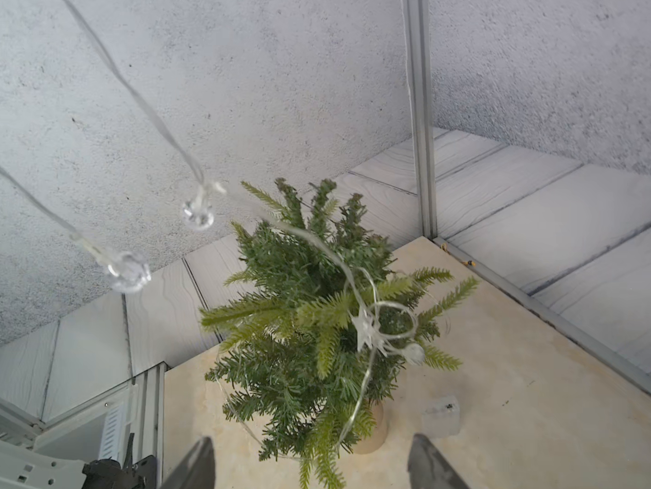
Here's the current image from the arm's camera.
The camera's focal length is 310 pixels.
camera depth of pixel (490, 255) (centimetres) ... 66.3
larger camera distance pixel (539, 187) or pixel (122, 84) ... pixel (539, 187)
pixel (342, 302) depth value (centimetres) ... 25.5
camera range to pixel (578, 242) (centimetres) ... 49.7
